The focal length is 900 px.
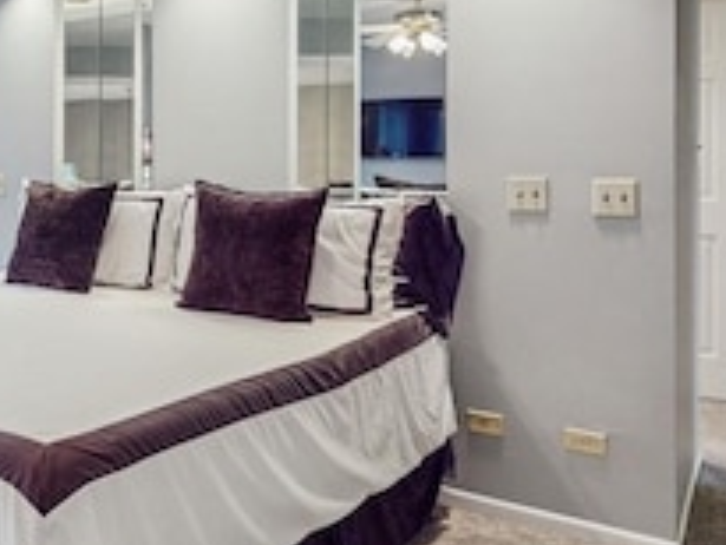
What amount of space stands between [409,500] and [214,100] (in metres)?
1.78

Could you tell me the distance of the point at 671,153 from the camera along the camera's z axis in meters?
3.21

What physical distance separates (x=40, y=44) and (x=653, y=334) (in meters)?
2.97

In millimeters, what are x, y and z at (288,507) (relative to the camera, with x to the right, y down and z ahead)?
(-204, 560, 2304)

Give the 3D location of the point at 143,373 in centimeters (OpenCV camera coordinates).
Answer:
(-55, 25, 224)

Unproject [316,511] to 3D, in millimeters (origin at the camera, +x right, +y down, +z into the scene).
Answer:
(-146, 590, 2423)

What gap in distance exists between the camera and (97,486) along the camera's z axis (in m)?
1.65

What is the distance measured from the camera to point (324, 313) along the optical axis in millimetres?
3208

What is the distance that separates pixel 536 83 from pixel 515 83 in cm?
7

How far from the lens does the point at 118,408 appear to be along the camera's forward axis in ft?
6.32

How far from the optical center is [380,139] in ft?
24.8

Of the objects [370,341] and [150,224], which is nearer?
[370,341]

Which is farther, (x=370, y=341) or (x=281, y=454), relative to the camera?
(x=370, y=341)

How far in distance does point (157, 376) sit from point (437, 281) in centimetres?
141

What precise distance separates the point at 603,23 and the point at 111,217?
74.7 inches

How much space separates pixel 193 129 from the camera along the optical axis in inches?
154

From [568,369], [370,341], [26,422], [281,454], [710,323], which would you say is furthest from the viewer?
[710,323]

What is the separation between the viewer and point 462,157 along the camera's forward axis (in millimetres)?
3491

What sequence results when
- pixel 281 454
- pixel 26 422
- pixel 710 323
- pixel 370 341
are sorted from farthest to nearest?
pixel 710 323, pixel 370 341, pixel 281 454, pixel 26 422

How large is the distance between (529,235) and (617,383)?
1.76 ft

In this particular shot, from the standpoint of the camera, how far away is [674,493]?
335 cm

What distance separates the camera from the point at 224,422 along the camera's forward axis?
2090 mm

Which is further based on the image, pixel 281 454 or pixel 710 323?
pixel 710 323
